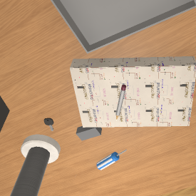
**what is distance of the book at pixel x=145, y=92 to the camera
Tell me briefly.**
That's 18.4 inches.

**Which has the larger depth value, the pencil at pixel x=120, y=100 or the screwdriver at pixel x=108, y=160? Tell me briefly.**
The more distant is the screwdriver.

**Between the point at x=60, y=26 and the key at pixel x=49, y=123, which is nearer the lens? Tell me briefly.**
The point at x=60, y=26 is the nearer one.

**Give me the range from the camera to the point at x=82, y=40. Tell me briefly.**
The depth is 16.8 inches.

